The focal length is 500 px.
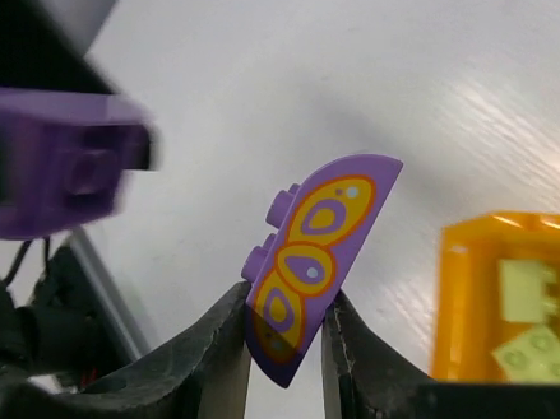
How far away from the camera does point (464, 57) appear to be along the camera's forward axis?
315mm

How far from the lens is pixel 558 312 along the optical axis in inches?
9.47

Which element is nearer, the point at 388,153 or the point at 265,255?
the point at 265,255

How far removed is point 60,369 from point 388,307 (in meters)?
0.30

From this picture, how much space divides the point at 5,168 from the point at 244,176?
304 mm

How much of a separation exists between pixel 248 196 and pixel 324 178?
0.949 ft

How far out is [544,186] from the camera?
0.28m

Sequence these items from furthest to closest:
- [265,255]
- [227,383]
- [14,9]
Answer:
1. [14,9]
2. [265,255]
3. [227,383]

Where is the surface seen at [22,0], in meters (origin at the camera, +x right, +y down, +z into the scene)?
(-0.084, -0.068, 0.169)

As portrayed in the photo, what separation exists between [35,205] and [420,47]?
28.4cm

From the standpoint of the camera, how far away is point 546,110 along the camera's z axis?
0.28m

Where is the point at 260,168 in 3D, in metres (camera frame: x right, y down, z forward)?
(-0.015, -0.032, 0.399)

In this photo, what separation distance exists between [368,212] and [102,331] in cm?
41.3

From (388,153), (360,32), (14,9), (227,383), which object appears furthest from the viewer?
(360,32)

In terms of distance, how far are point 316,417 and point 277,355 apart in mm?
236

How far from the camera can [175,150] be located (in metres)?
0.46

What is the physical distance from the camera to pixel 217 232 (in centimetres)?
41.6

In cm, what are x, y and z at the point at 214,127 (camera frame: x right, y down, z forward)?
(-5.5, -7.0, 43.8)

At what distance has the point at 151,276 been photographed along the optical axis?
456mm

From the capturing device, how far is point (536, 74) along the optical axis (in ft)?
0.94

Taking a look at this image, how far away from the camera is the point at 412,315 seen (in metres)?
0.31

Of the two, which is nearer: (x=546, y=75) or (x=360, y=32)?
(x=546, y=75)

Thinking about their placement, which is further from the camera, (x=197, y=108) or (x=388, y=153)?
(x=197, y=108)
